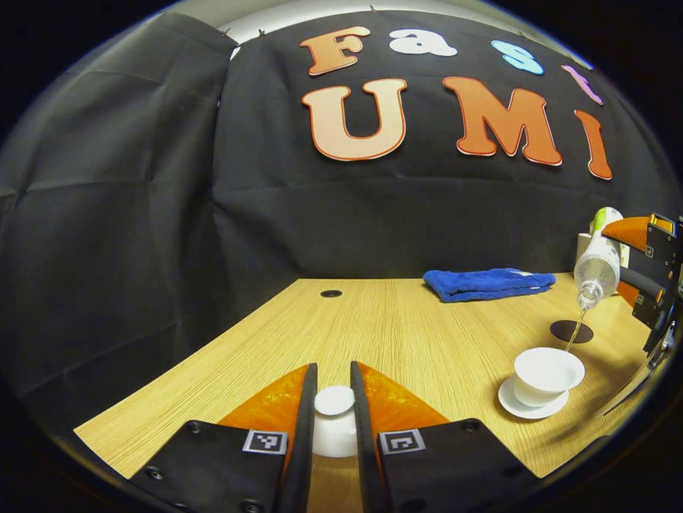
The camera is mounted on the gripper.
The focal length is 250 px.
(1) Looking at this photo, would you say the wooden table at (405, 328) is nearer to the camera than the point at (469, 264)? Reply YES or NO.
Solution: YES
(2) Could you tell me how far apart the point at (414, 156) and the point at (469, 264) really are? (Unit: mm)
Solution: About 396 mm.
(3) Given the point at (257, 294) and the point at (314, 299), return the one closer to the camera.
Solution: The point at (314, 299) is in front.
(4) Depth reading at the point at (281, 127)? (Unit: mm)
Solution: Approximately 664 mm.
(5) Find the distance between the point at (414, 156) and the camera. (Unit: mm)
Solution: I'd say 615 mm.
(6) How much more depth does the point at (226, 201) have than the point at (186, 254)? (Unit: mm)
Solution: Estimated 131 mm.
